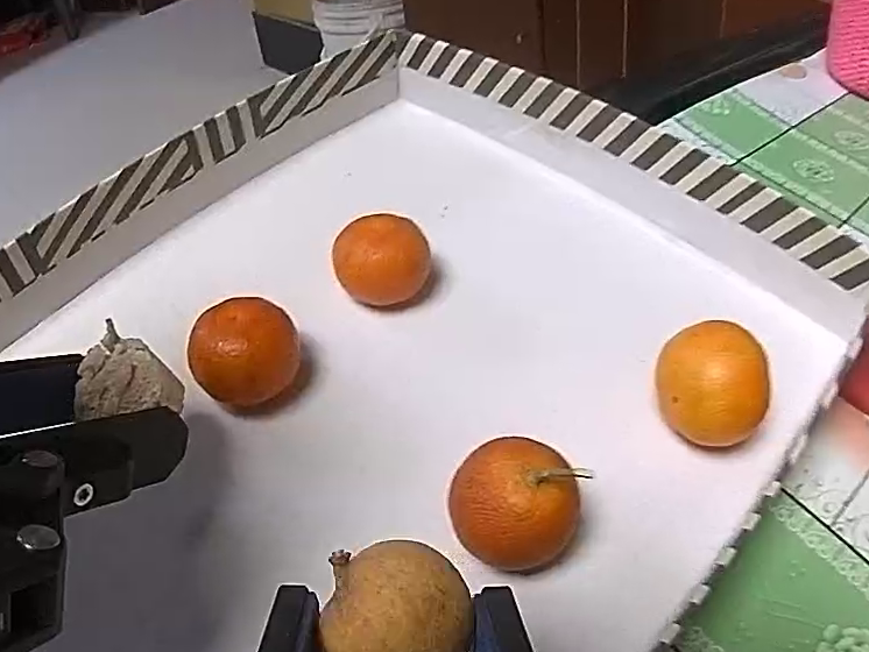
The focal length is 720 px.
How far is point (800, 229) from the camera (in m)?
0.200
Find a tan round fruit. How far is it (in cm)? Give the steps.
Pixel: (400, 611)
Opposite edges: (319, 624), (471, 624)
Size in the image = 471 - 319 = 152 px
Real size: about 2.4 cm
Depth = focal length * real size / size in the image = 720 * 2.4 / 152 = 11.4 cm
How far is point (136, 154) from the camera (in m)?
1.948
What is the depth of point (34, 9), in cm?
309.3
